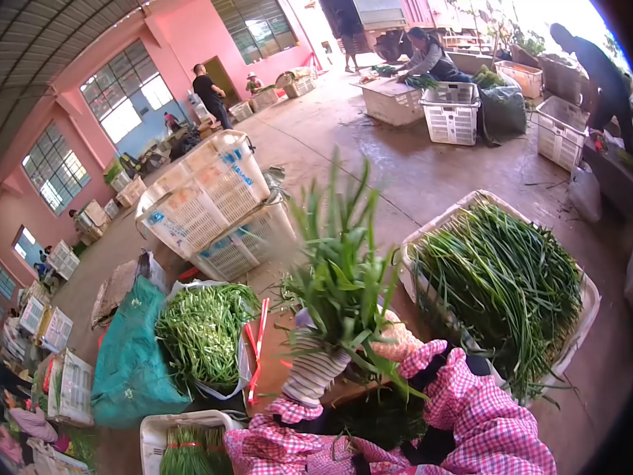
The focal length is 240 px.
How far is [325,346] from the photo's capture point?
12.62 inches

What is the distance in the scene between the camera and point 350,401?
630mm

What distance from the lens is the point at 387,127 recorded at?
2273 millimetres

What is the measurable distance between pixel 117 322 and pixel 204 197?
2.708 ft

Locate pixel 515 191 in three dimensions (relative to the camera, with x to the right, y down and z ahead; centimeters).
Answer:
(127.8, -27.9, 114.5)

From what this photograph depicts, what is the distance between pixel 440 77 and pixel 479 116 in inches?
36.16

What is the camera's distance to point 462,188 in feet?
4.468

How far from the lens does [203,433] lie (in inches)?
25.40

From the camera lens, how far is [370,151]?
6.605 feet

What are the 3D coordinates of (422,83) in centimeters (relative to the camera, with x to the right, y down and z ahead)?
(103.1, -142.0, 178.6)

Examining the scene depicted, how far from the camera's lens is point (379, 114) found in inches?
96.64

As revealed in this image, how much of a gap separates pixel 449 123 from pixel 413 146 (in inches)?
16.24

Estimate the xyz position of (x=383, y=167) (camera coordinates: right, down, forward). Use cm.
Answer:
(53.5, -55.1, 182.8)

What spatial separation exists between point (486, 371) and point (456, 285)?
257 millimetres

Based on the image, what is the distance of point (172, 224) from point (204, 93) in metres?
3.384

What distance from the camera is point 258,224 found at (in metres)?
1.300

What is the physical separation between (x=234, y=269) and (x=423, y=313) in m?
1.125

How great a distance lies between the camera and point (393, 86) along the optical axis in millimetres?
2004
